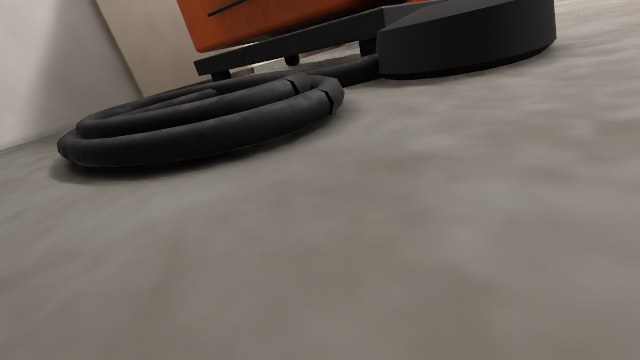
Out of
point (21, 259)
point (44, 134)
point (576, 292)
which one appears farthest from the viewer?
point (44, 134)

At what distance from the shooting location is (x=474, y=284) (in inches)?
5.75

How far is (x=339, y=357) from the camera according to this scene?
12.8cm

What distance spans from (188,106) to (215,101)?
1.92 inches

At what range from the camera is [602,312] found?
12.1cm

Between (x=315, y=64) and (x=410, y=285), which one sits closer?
(x=410, y=285)

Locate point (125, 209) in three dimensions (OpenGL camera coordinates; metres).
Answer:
(-0.246, -0.037, -0.340)

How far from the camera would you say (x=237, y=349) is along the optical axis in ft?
0.468

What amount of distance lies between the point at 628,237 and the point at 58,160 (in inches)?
42.39

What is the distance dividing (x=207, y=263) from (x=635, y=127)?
15.79 inches

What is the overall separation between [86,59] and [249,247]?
79.28 inches

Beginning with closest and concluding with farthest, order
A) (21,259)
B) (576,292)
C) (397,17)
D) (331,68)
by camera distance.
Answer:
(576,292)
(21,259)
(331,68)
(397,17)

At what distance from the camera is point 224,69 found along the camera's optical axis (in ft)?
4.990

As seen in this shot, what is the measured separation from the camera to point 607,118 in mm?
277

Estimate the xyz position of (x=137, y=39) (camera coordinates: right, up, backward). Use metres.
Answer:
(-1.172, 0.902, -1.724)

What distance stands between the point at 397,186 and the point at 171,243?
0.215m

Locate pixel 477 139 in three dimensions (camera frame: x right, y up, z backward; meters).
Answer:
(0.175, 0.045, -0.299)

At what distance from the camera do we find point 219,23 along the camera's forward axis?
1406 millimetres

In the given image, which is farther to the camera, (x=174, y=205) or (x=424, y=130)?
(x=424, y=130)

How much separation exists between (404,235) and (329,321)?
80 mm

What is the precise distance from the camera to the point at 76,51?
4.990 ft

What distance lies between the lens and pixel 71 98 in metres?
1.524

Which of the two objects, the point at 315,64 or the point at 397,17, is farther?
the point at 315,64
